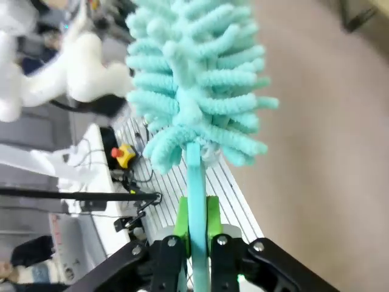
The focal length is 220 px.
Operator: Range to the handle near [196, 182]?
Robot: The handle near [196, 182] is at a depth of 110 millimetres.
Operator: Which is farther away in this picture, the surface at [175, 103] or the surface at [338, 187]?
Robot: Comparing the surface at [175, 103] with the surface at [338, 187], the object at greater depth is the surface at [338, 187].
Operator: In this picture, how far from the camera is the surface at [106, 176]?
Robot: Along the camera's viewing axis, the surface at [106, 176] is 889 millimetres out.
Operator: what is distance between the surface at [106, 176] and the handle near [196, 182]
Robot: The distance of the surface at [106, 176] from the handle near [196, 182] is about 870 millimetres.
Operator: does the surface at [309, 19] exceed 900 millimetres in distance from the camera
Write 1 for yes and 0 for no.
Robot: 0
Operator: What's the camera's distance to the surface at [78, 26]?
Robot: The camera sees the surface at [78, 26] at a depth of 1704 millimetres.
